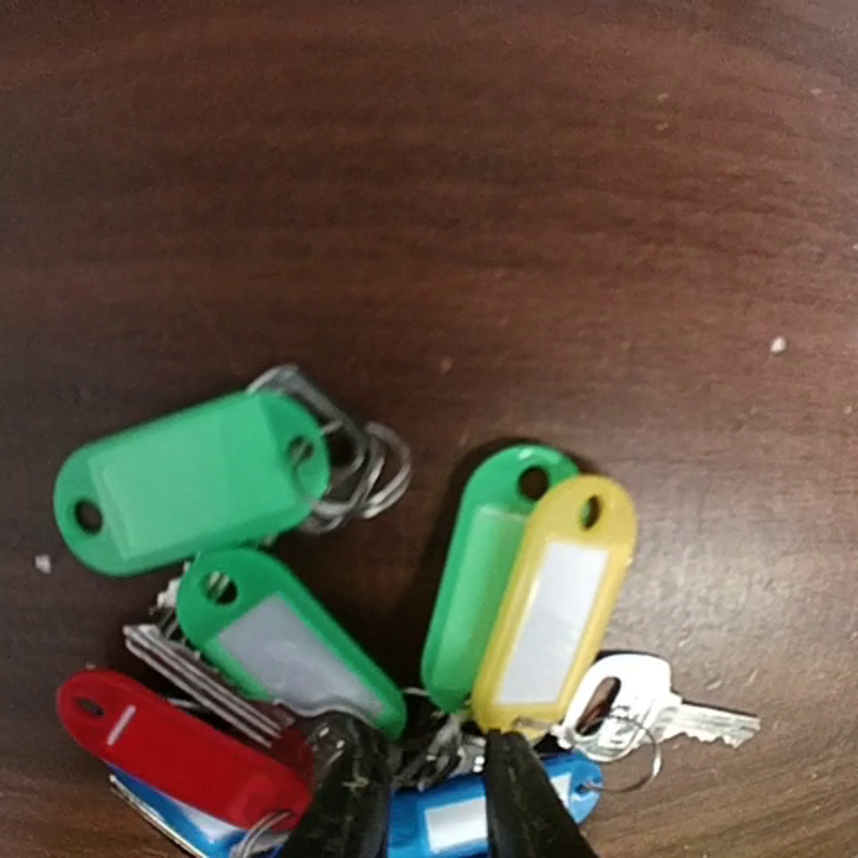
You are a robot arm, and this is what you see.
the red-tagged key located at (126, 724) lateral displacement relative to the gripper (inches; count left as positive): +2.1
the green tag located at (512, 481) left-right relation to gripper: right
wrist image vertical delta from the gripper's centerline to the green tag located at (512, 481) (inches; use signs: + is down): -1.6
